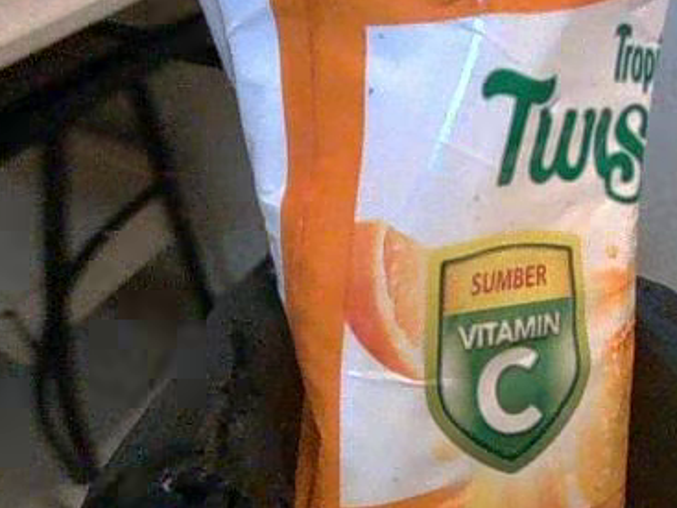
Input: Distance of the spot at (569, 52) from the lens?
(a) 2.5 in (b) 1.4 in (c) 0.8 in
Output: (a) 2.5 in
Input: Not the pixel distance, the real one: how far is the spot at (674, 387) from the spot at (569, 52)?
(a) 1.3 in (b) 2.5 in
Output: (a) 1.3 in
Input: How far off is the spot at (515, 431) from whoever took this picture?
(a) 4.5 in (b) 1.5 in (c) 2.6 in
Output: (c) 2.6 in
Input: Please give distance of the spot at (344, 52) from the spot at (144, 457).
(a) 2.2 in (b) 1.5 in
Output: (b) 1.5 in
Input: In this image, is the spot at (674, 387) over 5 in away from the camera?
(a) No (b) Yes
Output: (a) No
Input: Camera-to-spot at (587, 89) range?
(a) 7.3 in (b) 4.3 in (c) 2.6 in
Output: (c) 2.6 in
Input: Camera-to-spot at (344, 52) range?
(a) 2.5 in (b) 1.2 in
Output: (a) 2.5 in
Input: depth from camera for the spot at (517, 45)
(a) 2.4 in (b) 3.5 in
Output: (a) 2.4 in
